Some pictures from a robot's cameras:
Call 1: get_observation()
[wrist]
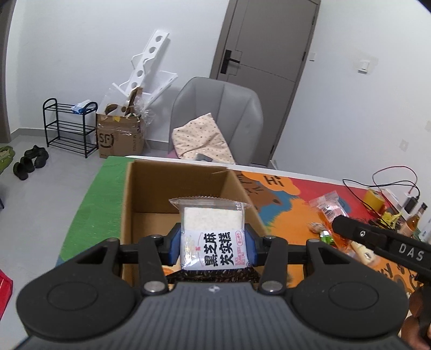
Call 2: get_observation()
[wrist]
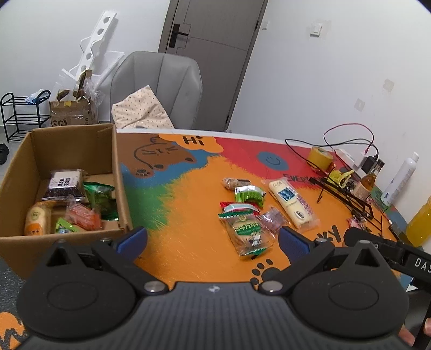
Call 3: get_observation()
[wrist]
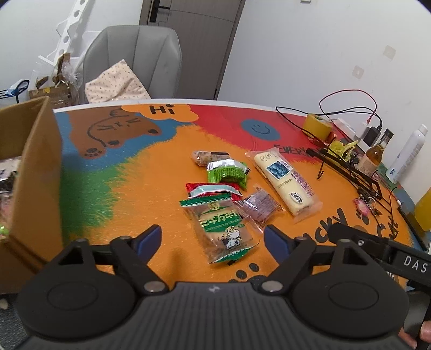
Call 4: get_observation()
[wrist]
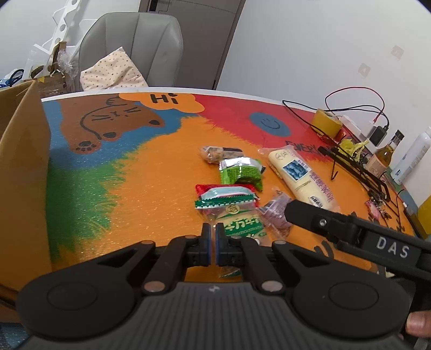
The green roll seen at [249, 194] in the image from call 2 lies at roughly 0.359 m from the camera.
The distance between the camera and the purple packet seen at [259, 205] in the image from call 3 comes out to 0.233 m.
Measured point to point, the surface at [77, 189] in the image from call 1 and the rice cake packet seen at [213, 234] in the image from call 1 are 1.574 m apart.
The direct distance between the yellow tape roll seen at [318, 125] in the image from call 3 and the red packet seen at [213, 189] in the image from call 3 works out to 0.386 m.
